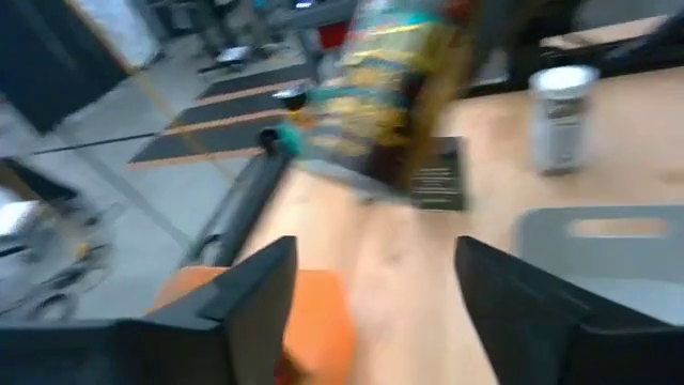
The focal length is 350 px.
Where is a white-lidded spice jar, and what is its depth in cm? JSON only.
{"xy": [561, 85], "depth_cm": 32.1}
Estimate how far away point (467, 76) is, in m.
0.13
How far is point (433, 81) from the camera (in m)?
0.12
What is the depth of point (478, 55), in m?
0.13
